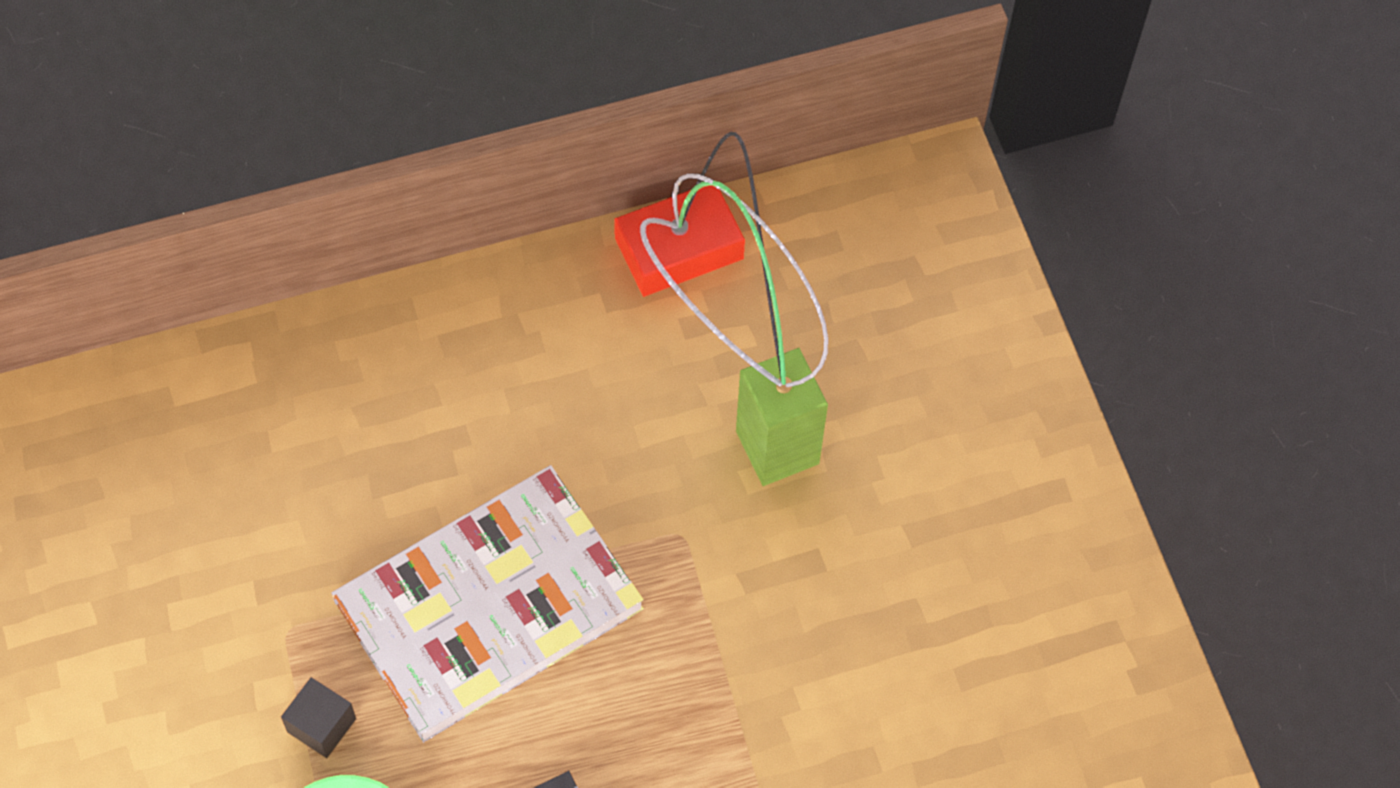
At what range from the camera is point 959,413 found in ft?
8.198

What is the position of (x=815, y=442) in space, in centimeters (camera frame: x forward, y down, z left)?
(241.7, 4.6, -11.0)

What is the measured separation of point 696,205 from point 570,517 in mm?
355

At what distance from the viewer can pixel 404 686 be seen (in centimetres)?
233.9

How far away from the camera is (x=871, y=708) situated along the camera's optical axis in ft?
7.757

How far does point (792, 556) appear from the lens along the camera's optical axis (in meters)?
2.430

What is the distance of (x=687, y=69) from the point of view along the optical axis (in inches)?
146.89

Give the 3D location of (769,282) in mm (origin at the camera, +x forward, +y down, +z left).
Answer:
(2251, -99, -62)

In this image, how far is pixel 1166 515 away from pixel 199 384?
1.475m

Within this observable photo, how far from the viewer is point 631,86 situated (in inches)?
146.32

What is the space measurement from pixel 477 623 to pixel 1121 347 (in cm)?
144.9

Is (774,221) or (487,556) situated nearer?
(487,556)

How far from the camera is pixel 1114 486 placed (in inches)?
97.14

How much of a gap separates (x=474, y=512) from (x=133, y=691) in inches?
14.10

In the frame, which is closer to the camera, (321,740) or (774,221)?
(321,740)

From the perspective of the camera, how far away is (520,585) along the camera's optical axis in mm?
2384

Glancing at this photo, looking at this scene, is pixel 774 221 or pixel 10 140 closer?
pixel 774 221
